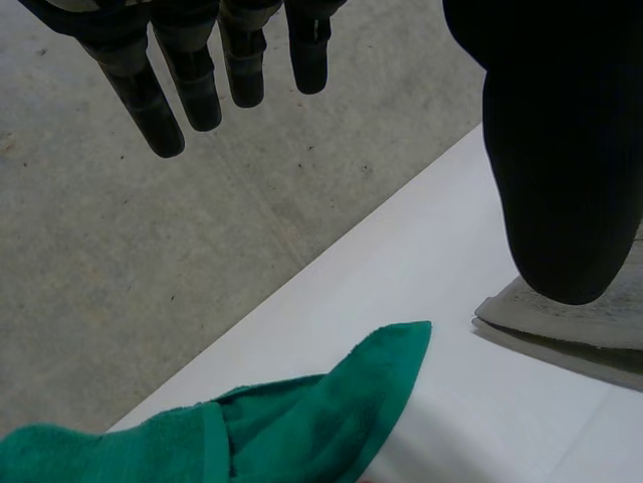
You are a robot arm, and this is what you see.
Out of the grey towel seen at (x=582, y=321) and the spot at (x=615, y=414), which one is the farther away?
the grey towel seen at (x=582, y=321)
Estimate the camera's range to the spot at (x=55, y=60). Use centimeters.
55.4 centimeters
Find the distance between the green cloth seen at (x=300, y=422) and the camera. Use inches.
11.3 inches
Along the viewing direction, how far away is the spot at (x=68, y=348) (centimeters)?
57.4 centimeters
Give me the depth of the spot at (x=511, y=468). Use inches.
8.0 inches
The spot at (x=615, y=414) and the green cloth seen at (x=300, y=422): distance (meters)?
0.192 meters
